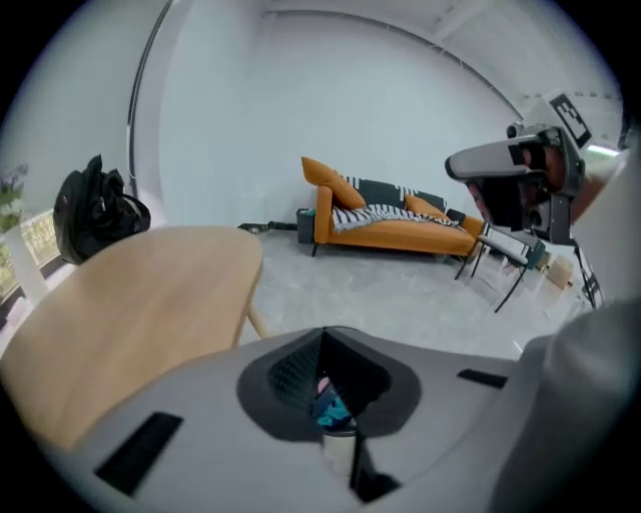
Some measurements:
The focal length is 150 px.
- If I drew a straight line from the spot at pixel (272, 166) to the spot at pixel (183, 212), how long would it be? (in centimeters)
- 98.2 centimeters
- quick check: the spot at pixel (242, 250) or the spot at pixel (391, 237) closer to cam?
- the spot at pixel (242, 250)
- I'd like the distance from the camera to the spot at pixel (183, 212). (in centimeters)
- 69.2 centimeters
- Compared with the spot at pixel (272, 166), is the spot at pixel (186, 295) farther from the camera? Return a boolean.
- false
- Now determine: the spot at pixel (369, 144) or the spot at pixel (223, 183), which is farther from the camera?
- the spot at pixel (369, 144)
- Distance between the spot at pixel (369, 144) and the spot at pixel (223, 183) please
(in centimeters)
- 140.8 centimeters
